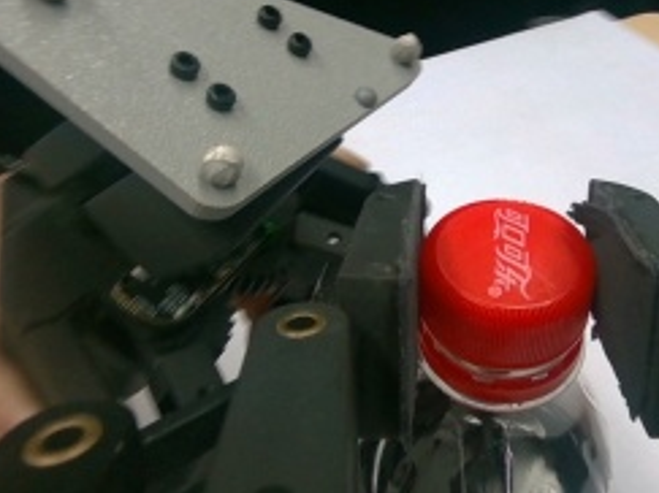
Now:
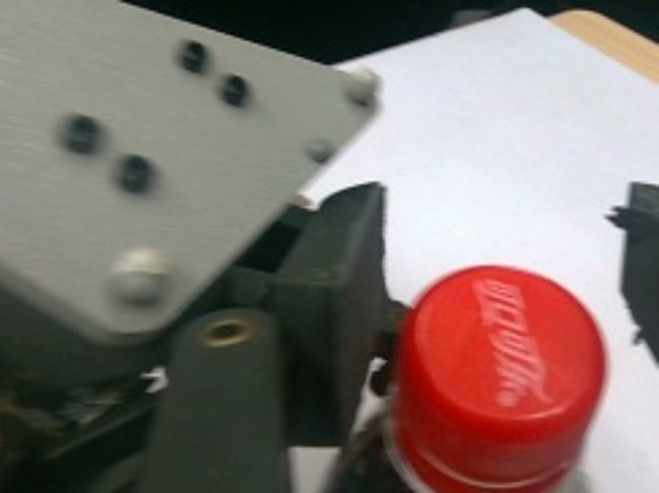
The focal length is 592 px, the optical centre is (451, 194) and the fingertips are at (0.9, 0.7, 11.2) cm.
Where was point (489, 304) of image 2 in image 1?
[501, 225]
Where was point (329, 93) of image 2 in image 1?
[378, 54]
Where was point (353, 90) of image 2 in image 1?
[400, 54]
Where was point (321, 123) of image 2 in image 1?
[369, 77]
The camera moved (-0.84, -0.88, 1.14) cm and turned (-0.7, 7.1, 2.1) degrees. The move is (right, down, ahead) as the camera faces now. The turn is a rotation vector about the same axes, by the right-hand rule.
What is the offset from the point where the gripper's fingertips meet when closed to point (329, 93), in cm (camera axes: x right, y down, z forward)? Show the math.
Same point in image 1: (378, 54)
Lens distortion: small
With the camera's turn undone = (378, 54) rotated by (0.7, -7.1, -2.1) degrees = (296, 47)
Shift in y = 47 − 93 = -46 px
Pixels from centre = 47 − 194 = -147 px
Depth = (focal length × move down − pixels from centre × move ahead) / shift = (592 × (-0.88) − (-147) × 1.14) / (-46) = (-520.96 − (-167.58)) / (-46) = -353.38 / (-46) = 7.7 cm
Right of the camera = (x − centre x) × depth / focal length = (329 − 451) × 7.7 / 592 = -1.6 cm
Down from the camera = (y − centre y) × depth / focal length = (93 − 194) × 7.7 / 592 = -1.3 cm
Offset = (right, down, depth) − fingertips = (-1.6, -1.3, 7.7) − (0.9, 0.7, 11.2) = (-2.5, -2.0, -3.5) cm
Is that point where the fingertips would close? no
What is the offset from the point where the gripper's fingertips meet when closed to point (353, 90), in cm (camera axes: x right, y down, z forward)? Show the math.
Same point in image 1: (400, 54)
Lens distortion: small
With the camera's turn undone = (400, 54) rotated by (0.7, -7.1, -2.1) degrees = (319, 47)
Shift in y = 47 − 90 = -43 px
Pixels from centre = 47 − 194 = -147 px
Depth = (focal length × move down − pixels from centre × move ahead) / shift = (592 × (-0.88) − (-147) × 1.14) / (-43) = (-520.96 − (-167.58)) / (-43) = -353.38 / (-43) = 8.2 cm
Right of the camera = (x − centre x) × depth / focal length = (353 − 451) × 8.2 / 592 = -1.4 cm
Down from the camera = (y − centre y) × depth / focal length = (90 − 194) × 8.2 / 592 = -1.4 cm
Offset = (right, down, depth) − fingertips = (-1.4, -1.4, 8.2) − (0.9, 0.7, 11.2) = (-2.3, -2.1, -3.0) cm
Is that point where the fingertips would close? no
